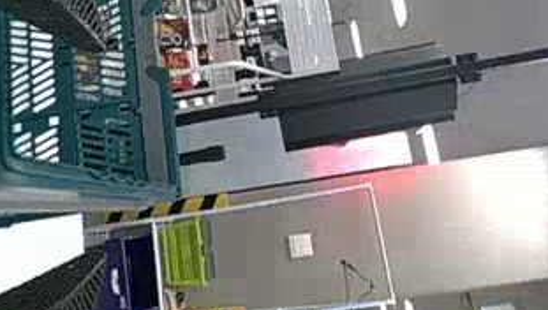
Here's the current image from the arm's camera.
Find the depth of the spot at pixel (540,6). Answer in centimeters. Approximately 218.2 centimeters
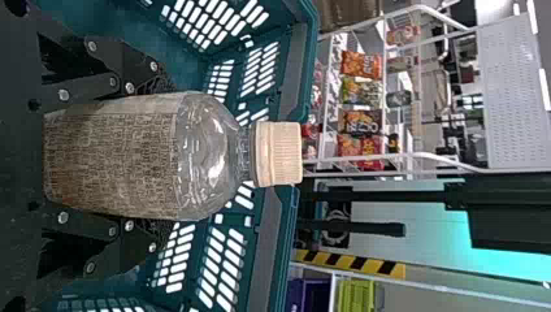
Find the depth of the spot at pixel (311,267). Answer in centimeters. Approximately 175.1 centimeters
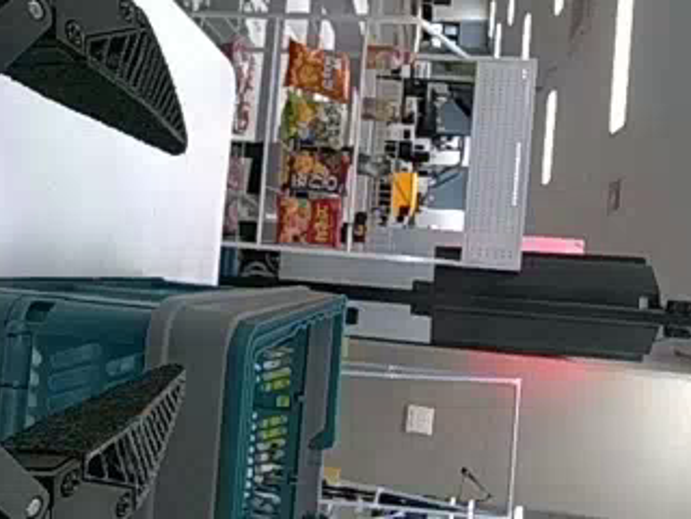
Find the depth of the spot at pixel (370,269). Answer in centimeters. Approximately 231.9 centimeters
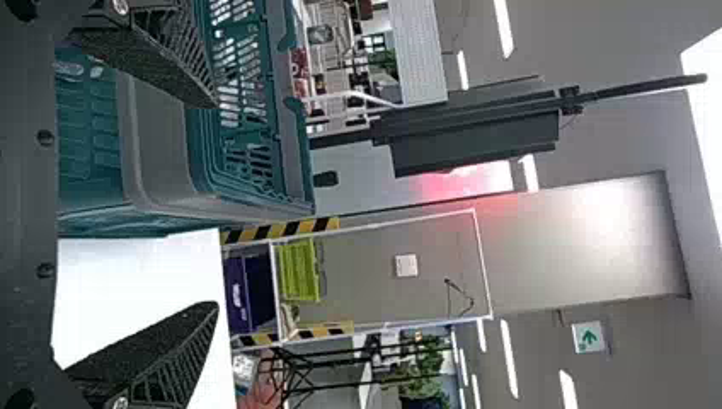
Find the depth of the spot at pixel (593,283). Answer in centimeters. Approximately 207.9 centimeters
